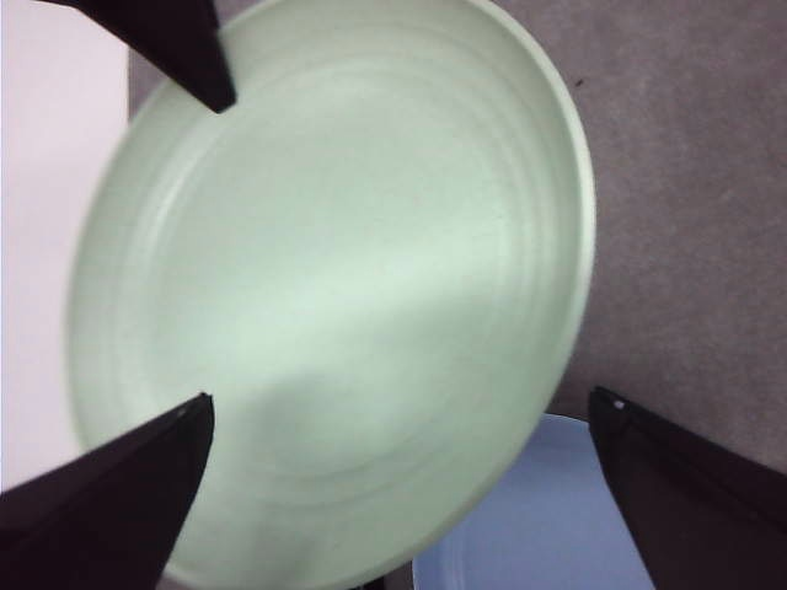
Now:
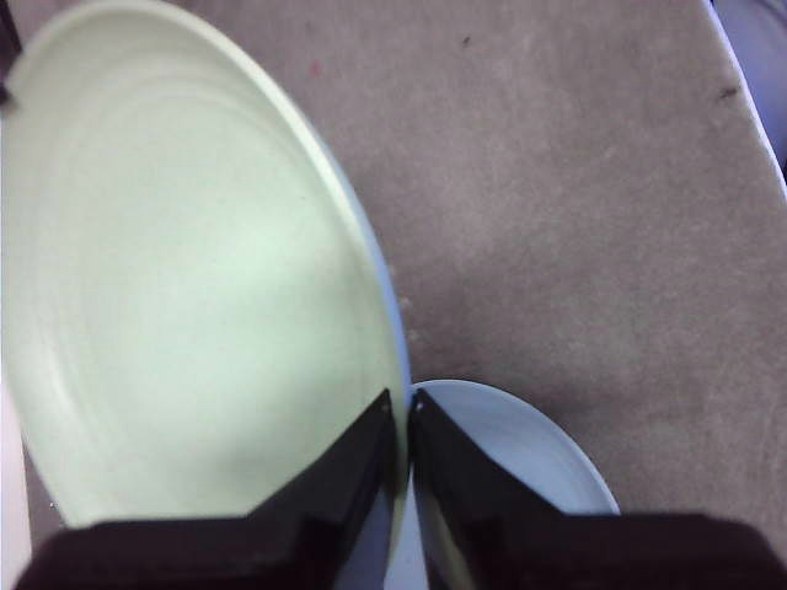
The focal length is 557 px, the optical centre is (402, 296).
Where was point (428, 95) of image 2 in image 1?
hidden
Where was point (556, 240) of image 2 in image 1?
[667, 280]
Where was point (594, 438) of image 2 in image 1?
hidden
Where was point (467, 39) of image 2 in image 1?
[580, 82]
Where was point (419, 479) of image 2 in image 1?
on the gripper
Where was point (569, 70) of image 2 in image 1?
[687, 112]
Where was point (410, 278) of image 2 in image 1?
hidden
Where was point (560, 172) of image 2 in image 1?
[673, 212]
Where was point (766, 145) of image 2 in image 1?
out of view
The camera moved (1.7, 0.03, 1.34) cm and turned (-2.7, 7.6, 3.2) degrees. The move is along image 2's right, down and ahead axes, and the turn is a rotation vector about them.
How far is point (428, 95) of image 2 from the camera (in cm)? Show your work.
In image 1: hidden, so can't triangulate
Depth ≈ 37.5 cm
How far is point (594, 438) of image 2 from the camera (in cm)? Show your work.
In image 1: hidden, so can't triangulate
Depth ≈ 30.7 cm
